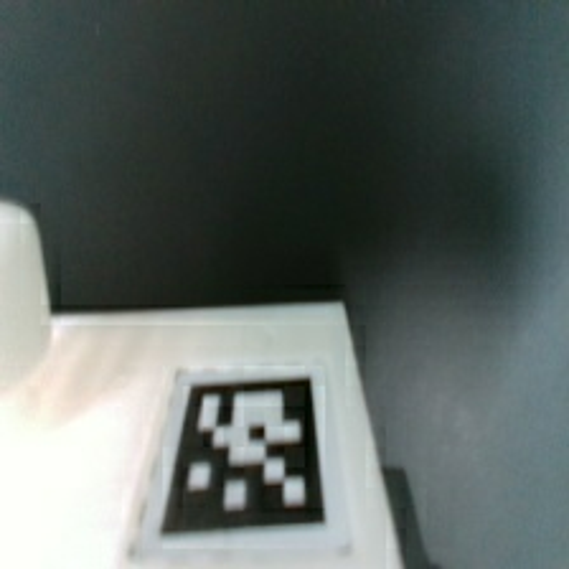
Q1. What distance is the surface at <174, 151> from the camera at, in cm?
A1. Approx. 8.5 cm.

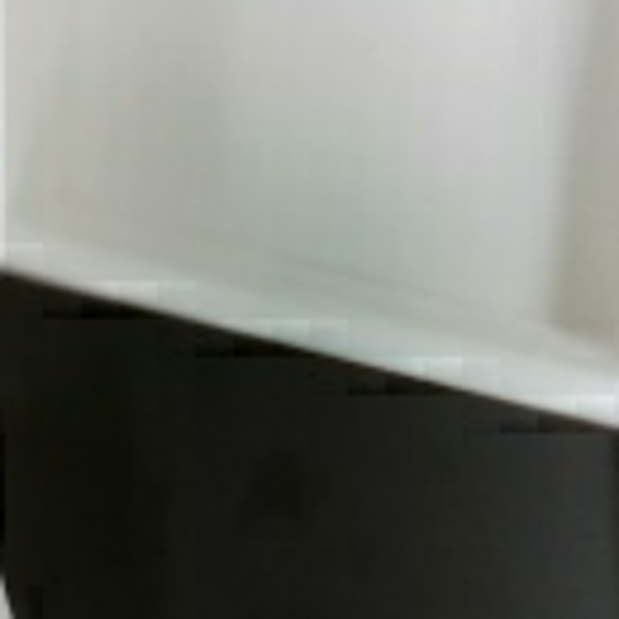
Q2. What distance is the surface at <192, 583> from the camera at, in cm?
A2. Approx. 24.9 cm.

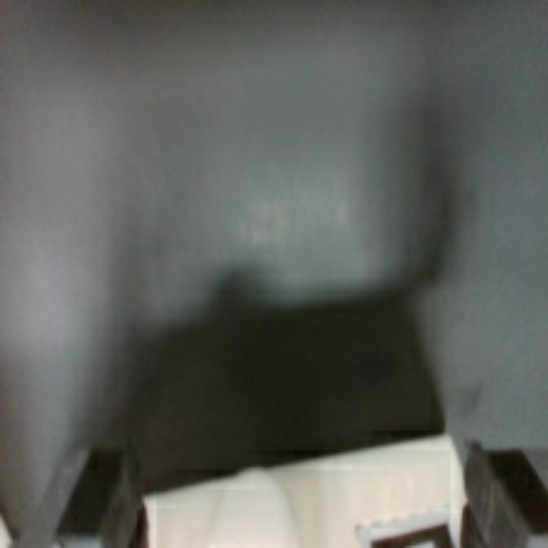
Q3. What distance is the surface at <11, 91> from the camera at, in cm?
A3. Approx. 7.1 cm.

